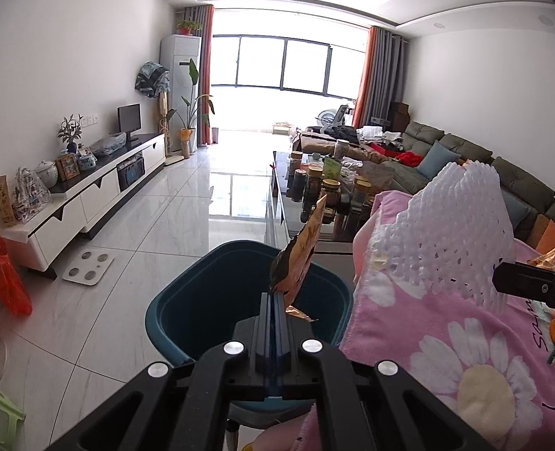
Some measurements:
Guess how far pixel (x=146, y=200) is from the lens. 1.801 m from the camera.
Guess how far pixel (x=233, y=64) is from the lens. 4.024 m from the camera.
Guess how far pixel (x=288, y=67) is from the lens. 4.135 m from the camera.
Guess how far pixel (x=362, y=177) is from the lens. 1.122 m from the camera.
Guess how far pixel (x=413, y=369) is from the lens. 0.136 m from the camera.
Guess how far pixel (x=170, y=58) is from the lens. 2.331 m from the camera.
